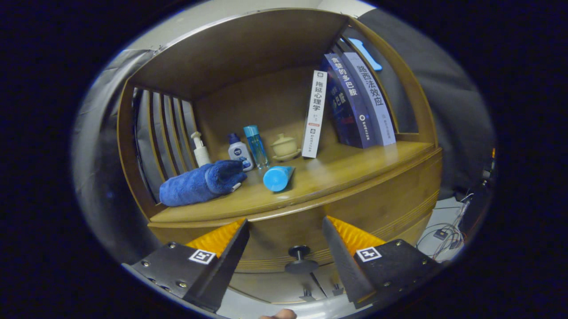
**Question:** In the robot's view, is the blue tube at pixel (278, 177) narrower than 2 in? (Y/N)
**Answer:** Y

**Question:** What depth direction, closer to the camera or farther from it, takes the blue tube at pixel (278, 177) to the pale lidded cup at pixel (284, 146)?
**Answer:** farther

**Question:** If the white pump bottle at pixel (200, 149) were pushed to the blue tube at pixel (278, 177), would it move closer to the viewer or farther from the viewer?
**Answer:** closer

**Question:** Going from the rolled blue towel at pixel (202, 182) to the pale lidded cup at pixel (284, 146), what are the camera-frame left/right, up/down and forward/back distances?
**Answer:** 5.0 in right, 3.5 in up, 7.2 in forward

